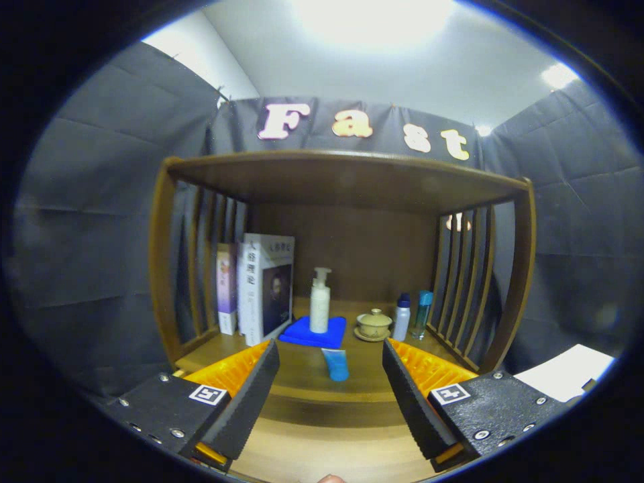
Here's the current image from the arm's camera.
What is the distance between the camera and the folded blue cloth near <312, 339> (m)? 0.418 m.
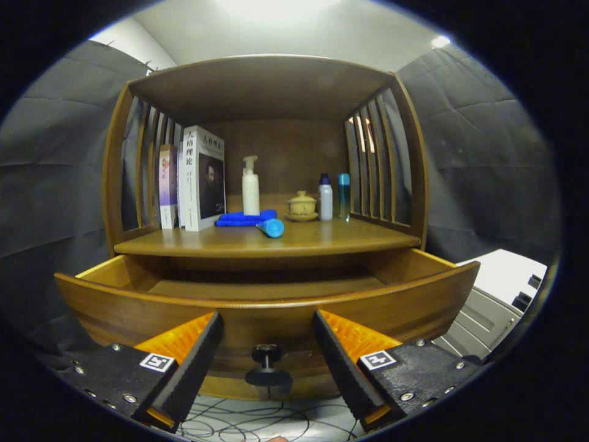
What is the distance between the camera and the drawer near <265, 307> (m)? 0.136 m.
